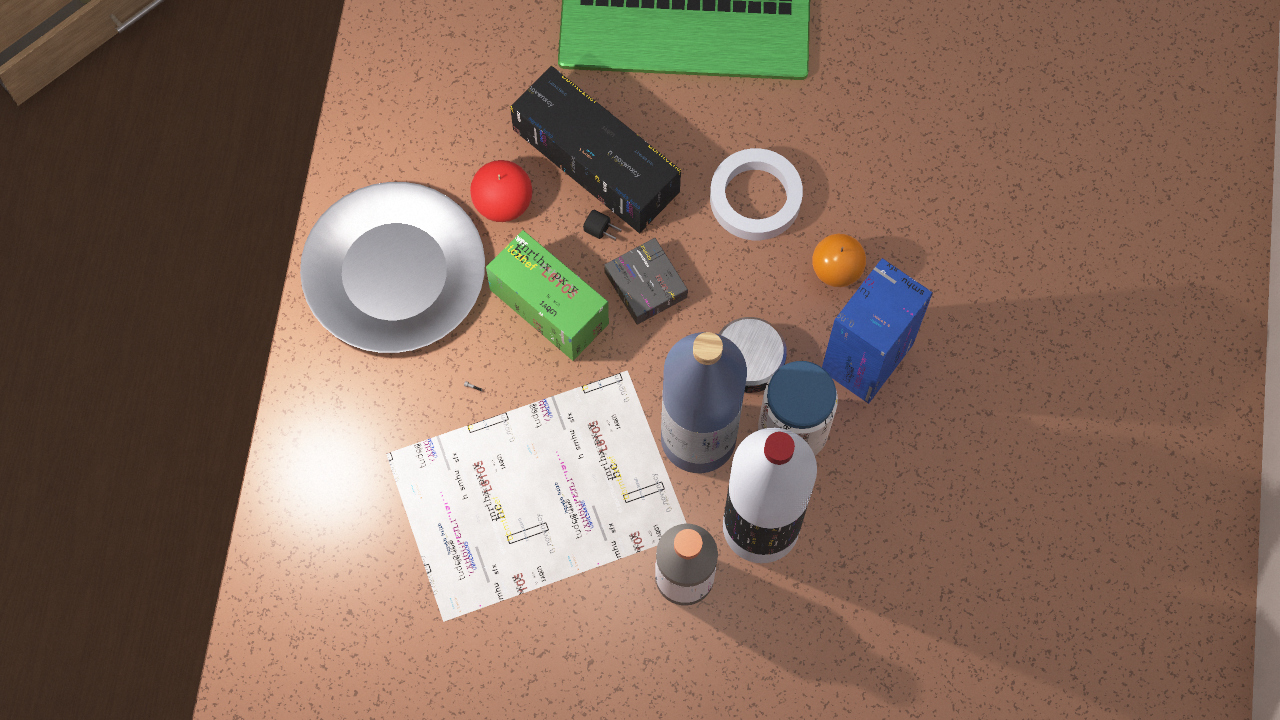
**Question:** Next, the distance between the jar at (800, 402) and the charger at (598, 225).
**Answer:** Around 1.2 ft.

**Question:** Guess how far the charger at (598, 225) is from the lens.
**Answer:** Approximately 8.0 ft.

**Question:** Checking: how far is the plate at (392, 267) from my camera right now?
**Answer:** Looks like 8.0 ft.

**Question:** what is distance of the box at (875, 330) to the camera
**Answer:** I'd say 7.3 ft.

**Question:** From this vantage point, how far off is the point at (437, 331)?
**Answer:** The camera is 7.9 ft from the point at (437, 331).

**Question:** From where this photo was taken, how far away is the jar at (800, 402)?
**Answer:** Looks like 7.4 ft.

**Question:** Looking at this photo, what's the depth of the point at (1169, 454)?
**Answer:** 7.8 ft.

